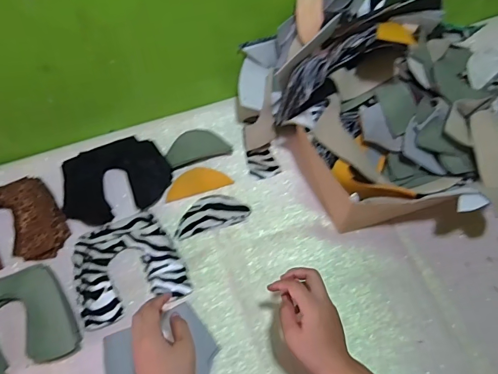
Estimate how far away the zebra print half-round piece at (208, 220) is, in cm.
64.8
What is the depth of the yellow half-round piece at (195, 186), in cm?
68.0
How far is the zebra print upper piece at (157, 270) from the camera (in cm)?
60.5
